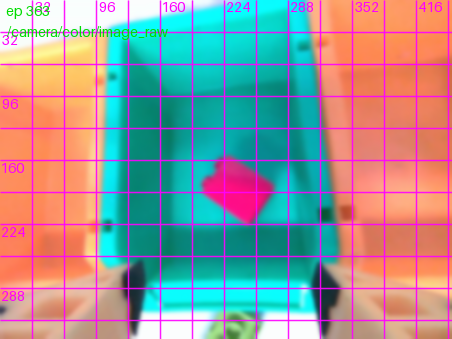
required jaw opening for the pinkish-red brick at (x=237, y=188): 1.5 in
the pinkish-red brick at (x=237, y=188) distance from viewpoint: 7.0 in
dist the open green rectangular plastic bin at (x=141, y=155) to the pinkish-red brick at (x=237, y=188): 2.6 in
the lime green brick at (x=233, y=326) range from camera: 7.6 in
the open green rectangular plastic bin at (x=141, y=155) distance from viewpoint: 7.2 in
